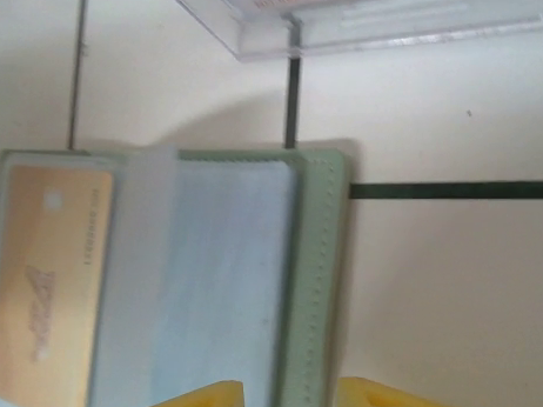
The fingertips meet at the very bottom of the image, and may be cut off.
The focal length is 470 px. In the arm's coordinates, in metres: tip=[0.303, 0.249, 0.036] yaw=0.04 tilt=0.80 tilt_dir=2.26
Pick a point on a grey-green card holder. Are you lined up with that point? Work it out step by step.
Grey-green card holder: pixel (316, 262)
Spot straight below the gripper: (331, 388)
Gap right in the picture ≈ -0.004 m
Gap up in the picture ≈ 0.029 m
Picture right, in the arm's axes = (cos(yaw), sin(yaw)) = (cos(0.04), sin(0.04)) = (0.999, 0.040)
Picture up, in the arm's axes = (-sin(yaw), cos(yaw)) = (-0.040, 0.999)
Move = gap right * picture right + gap up * picture up = -0.004 * (0.999, 0.040) + 0.029 * (-0.040, 0.999) = (-0.005, 0.029) m
Target = tip + move = (0.303, 0.249) + (-0.005, 0.029) = (0.298, 0.278) m
Distance to move = sqrt((-0.005)^2 + 0.029^2) = 0.029 m
Lined up (within 0.02 m)? 0.029 >= 0.02, so no
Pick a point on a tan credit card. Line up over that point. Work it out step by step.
Tan credit card: pixel (46, 298)
Spot straight below the gripper: (331, 388)
Gap right in the picture ≈ -0.104 m
Gap up in the picture ≈ 0.022 m
Picture right, in the arm's axes = (cos(yaw), sin(yaw)) = (cos(0.04), sin(0.04)) = (0.999, 0.040)
Picture up, in the arm's axes = (-sin(yaw), cos(yaw)) = (-0.040, 0.999)
Move = gap right * picture right + gap up * picture up = -0.104 * (0.999, 0.040) + 0.022 * (-0.040, 0.999) = (-0.105, 0.018) m
Target = tip + move = (0.303, 0.249) + (-0.105, 0.018) = (0.198, 0.267) m
Distance to move = sqrt((-0.105)^2 + 0.018^2) = 0.107 m
Lined up before the move (within 0.02 m)? 0.107 >= 0.02, so no
